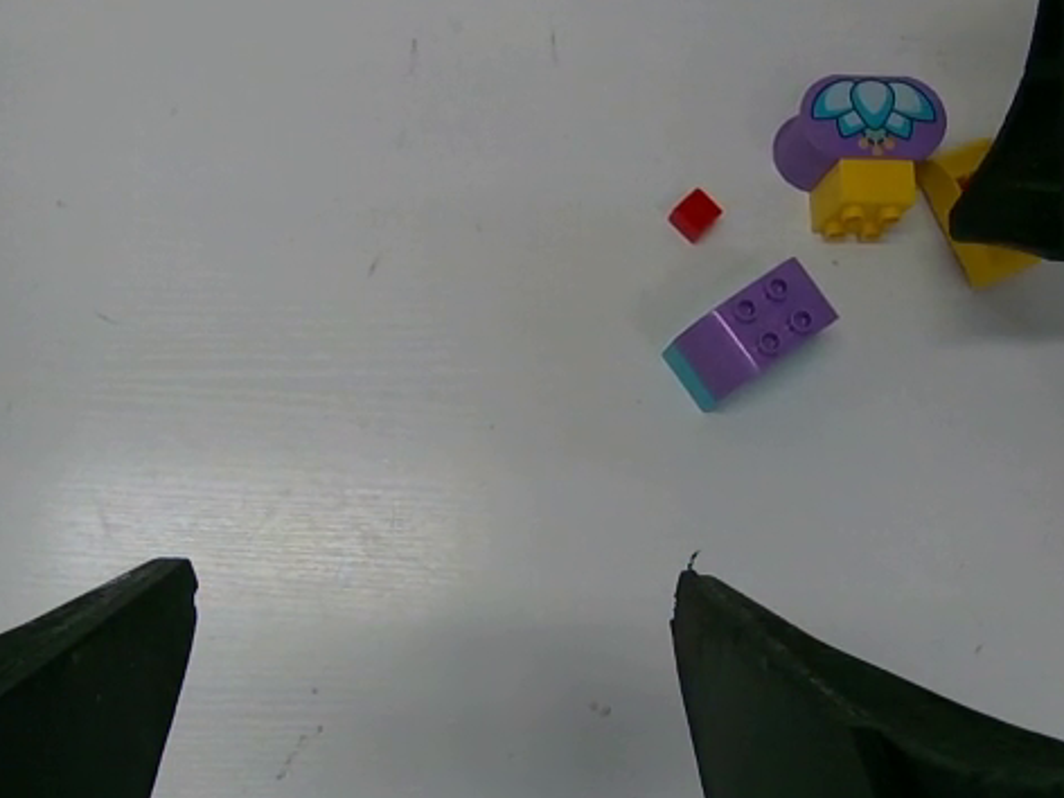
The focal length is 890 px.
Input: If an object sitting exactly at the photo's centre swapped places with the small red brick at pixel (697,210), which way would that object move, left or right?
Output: right
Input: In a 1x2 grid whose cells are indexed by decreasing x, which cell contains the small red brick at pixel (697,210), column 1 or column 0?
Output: column 0
